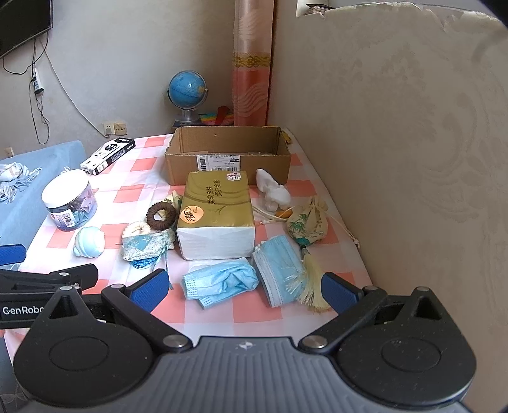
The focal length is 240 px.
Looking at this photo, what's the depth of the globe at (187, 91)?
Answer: 1053 mm
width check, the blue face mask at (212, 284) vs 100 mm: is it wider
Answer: no
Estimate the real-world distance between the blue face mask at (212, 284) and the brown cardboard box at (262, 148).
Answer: 366 mm
